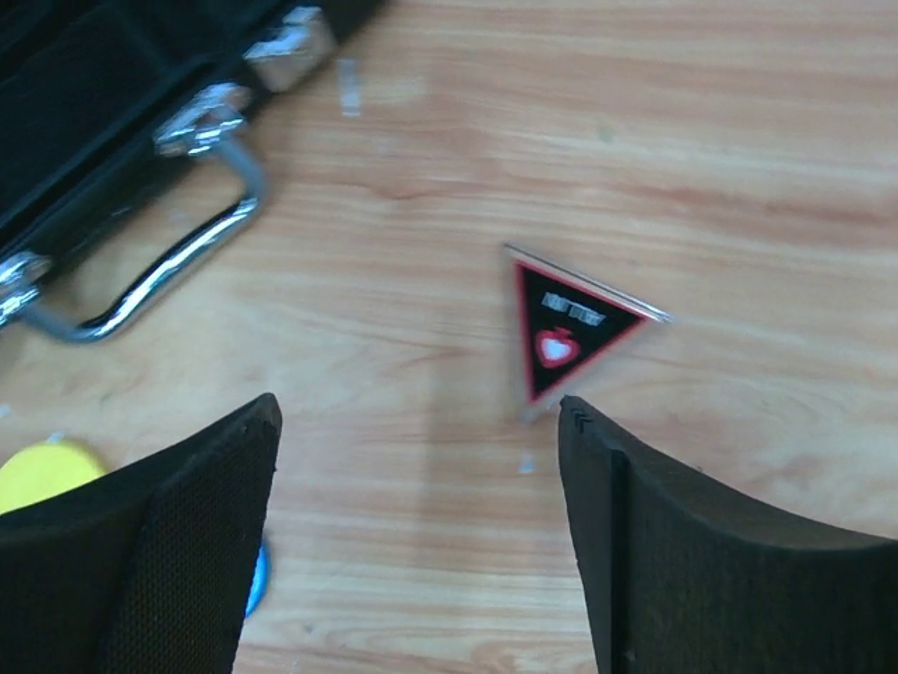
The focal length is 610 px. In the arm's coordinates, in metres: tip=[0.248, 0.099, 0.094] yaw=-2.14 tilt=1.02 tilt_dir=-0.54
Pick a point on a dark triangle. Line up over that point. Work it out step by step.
Dark triangle: pixel (571, 333)
Where the gripper would land: (442, 416)
Offset right in the image ≈ 0.049 m
Offset up in the image ≈ 0.031 m
Image right, in the arm's axes = (cos(yaw), sin(yaw)) = (cos(-2.14), sin(-2.14)) = (-0.539, -0.842)
Image up, in the arm's axes = (-sin(yaw), cos(yaw)) = (0.842, -0.539)
Move = offset right * image right + offset up * image up = 0.049 * (-0.539, -0.842) + 0.031 * (0.842, -0.539) = (0.000, -0.058) m
Goal = tip + move = (0.248, 0.099) + (0.000, -0.058) = (0.248, 0.041) m
Distance to move = sqrt(0.000^2 + (-0.058)^2) = 0.058 m
Lined up before moving (within 0.02 m)? 0.058 >= 0.02, so no
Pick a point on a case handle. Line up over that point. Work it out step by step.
Case handle: pixel (157, 267)
Where the gripper would land: (442, 416)
Offset right in the image ≈ -0.112 m
Offset up in the image ≈ 0.059 m
Image right, in the arm's axes = (cos(yaw), sin(yaw)) = (cos(-2.14), sin(-2.14)) = (-0.539, -0.842)
Image up, in the arm's axes = (-sin(yaw), cos(yaw)) = (0.842, -0.539)
Move = offset right * image right + offset up * image up = -0.112 * (-0.539, -0.842) + 0.059 * (0.842, -0.539) = (0.110, 0.063) m
Goal = tip + move = (0.248, 0.099) + (0.110, 0.063) = (0.358, 0.162) m
Distance to move = sqrt(0.110^2 + 0.063^2) = 0.127 m
Lined up before moving (within 0.02 m)? 0.127 >= 0.02, so no
